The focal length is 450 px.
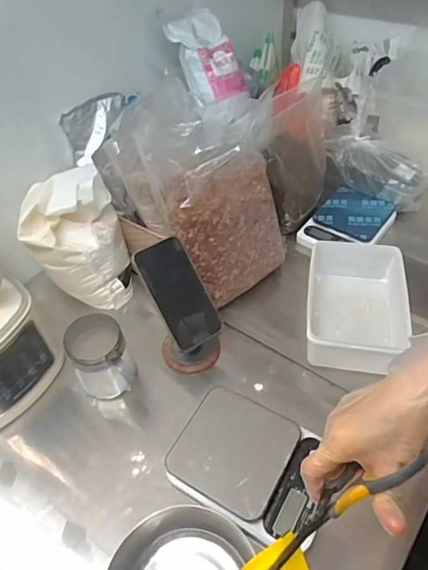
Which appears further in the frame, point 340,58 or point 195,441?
point 340,58

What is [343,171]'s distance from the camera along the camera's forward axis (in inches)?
36.11

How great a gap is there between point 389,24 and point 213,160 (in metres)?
0.700

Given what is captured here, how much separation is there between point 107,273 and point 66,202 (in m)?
0.134

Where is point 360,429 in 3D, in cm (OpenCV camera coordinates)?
(11.9, 11.6, 36.0)

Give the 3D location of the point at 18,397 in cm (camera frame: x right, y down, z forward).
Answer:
(-28.5, 16.5, 65.1)

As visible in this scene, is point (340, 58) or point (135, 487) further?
point (340, 58)

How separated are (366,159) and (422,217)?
0.171m

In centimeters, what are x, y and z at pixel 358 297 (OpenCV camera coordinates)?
(25.3, 2.3, 78.2)

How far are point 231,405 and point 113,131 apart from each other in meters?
0.438

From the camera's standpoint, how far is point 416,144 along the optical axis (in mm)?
997

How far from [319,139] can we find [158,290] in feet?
1.500

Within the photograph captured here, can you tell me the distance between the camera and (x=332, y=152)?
904 mm

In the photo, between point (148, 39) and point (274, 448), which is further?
point (148, 39)

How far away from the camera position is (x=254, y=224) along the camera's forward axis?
74.6cm

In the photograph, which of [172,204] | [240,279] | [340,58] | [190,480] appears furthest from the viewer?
[340,58]

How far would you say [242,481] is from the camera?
0.551m

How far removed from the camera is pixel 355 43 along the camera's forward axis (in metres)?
1.065

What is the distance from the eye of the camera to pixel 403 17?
102.5 centimetres

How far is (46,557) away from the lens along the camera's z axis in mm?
1050

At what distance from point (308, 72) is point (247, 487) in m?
0.917

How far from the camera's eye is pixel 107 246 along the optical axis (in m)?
0.760

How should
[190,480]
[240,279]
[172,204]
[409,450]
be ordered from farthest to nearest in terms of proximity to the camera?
[240,279]
[172,204]
[190,480]
[409,450]
